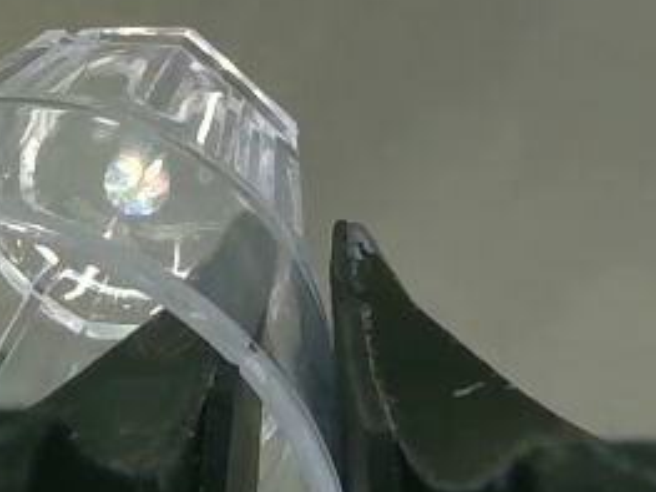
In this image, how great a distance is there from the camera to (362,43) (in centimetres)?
32.1

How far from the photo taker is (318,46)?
32.3cm

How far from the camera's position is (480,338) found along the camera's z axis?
342 mm

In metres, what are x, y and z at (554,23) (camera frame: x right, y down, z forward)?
(0.074, -0.073, 0.316)

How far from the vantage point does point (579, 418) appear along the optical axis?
346 millimetres

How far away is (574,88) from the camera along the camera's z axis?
32.0 cm

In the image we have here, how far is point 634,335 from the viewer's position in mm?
338

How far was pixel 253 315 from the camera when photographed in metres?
0.11

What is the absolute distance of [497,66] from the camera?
32.0 centimetres

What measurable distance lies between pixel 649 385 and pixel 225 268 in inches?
10.03

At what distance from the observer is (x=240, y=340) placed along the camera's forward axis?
0.336ft

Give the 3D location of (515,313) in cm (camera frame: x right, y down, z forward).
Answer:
(6.3, 2.2, 33.9)

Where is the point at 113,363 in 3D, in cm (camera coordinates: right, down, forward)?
(-2.0, 1.1, 9.4)
